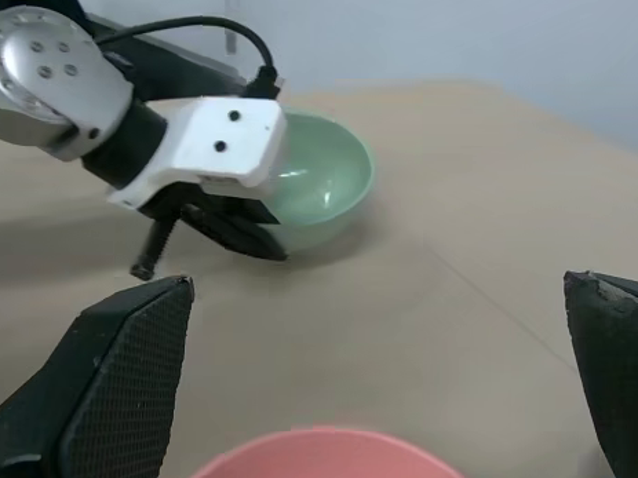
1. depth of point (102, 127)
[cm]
26cm
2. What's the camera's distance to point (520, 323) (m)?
0.36m
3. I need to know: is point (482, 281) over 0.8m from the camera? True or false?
false
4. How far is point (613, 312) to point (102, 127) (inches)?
10in
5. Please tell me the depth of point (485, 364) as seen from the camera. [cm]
33cm
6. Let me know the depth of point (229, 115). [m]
0.28m
